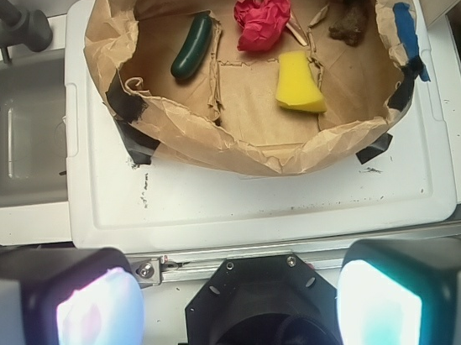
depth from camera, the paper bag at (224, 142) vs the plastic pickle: closer
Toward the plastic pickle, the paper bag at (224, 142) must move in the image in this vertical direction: up.
